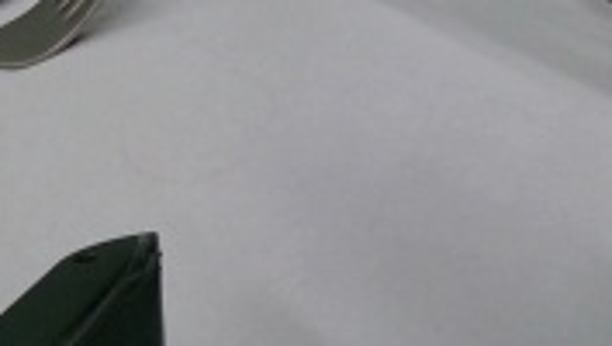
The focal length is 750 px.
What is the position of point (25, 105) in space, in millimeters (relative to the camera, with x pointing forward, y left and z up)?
(203, 73, 17)

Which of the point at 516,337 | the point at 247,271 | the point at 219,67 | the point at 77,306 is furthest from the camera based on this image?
the point at 219,67

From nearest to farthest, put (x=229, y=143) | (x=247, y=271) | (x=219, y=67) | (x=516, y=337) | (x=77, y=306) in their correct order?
(x=77, y=306) → (x=516, y=337) → (x=247, y=271) → (x=229, y=143) → (x=219, y=67)

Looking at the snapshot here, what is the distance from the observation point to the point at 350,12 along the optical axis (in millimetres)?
208

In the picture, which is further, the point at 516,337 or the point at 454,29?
the point at 454,29

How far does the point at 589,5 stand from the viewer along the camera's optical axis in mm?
196

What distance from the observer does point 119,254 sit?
0.085 metres

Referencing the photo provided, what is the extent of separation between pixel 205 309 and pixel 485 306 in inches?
2.16

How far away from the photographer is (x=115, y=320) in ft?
0.251

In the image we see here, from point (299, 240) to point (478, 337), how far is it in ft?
0.141

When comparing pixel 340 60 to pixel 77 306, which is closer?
pixel 77 306

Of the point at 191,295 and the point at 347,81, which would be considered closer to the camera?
the point at 191,295

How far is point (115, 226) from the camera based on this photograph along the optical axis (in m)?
0.169

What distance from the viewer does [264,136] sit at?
7.11 inches

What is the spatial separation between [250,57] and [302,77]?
0.058 ft

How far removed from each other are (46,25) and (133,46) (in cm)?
2.7

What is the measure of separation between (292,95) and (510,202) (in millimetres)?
62

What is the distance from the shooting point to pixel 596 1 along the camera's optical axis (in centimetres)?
19.6

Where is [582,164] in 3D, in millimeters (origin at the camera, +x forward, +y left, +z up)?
(159, -60, 2)

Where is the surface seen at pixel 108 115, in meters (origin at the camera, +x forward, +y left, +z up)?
(0.195, 0.049, 0.014)

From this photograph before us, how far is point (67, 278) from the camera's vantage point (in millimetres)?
80

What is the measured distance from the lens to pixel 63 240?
0.168 m

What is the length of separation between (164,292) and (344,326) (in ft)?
0.127
